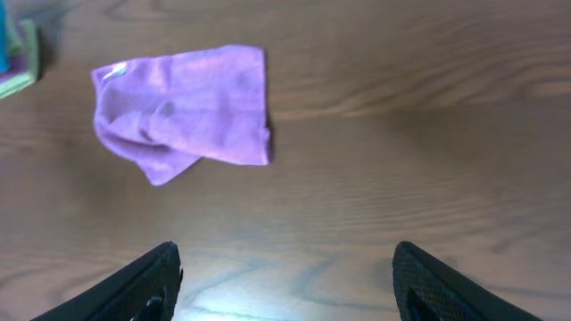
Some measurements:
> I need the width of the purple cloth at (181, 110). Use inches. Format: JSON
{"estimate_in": 9.5}
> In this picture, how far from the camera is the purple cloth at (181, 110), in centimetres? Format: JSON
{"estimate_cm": 38.6}
